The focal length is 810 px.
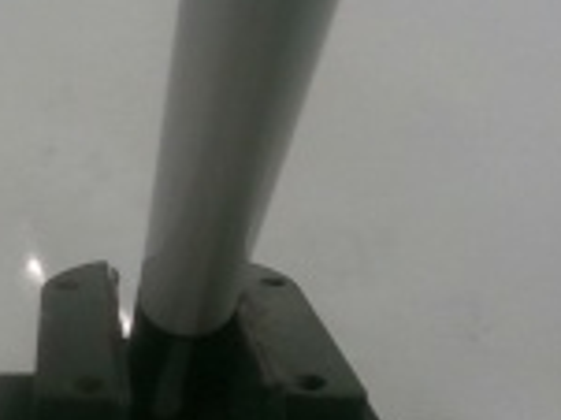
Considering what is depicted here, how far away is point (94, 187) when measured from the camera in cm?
13.8

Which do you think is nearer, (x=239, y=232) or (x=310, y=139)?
(x=239, y=232)

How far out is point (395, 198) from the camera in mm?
134

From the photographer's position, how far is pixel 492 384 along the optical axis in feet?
0.393

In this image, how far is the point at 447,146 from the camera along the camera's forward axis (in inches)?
5.41

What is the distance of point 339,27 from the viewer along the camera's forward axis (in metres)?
0.149

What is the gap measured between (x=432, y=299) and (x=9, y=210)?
2.81 inches

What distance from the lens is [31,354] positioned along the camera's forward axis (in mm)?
125

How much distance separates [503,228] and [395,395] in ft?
0.100

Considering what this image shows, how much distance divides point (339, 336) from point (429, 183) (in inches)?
1.12

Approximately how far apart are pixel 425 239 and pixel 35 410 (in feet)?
0.245

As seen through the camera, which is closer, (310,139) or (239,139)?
(239,139)

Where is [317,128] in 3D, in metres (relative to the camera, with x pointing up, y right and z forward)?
(0.013, 0.005, 0.140)

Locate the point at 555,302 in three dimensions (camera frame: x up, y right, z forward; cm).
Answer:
(-1.4, 3.8, 12.5)

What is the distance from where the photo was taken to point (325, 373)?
3.11 inches

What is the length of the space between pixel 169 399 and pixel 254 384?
15mm

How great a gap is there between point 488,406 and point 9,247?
7.9cm

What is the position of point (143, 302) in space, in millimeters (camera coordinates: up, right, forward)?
(-10, -15, 89)

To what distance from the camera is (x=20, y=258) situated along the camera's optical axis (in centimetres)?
13.3

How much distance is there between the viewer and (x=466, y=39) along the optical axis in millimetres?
146
